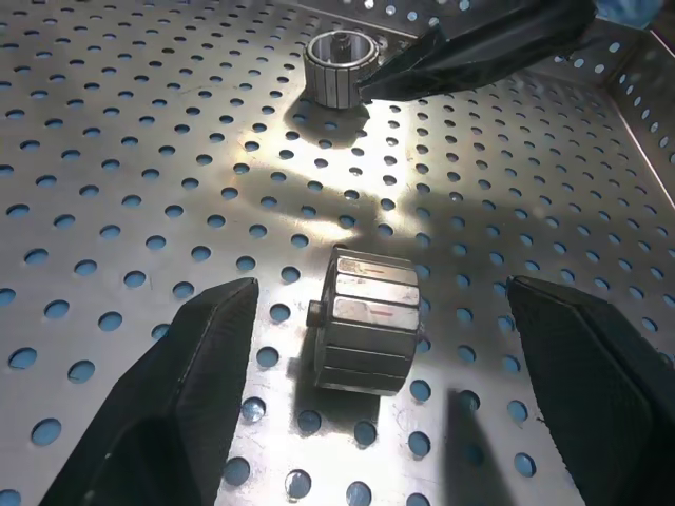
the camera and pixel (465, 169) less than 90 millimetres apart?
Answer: no
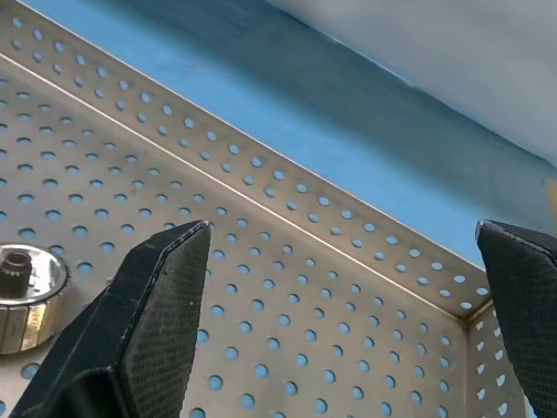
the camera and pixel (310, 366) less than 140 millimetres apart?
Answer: no
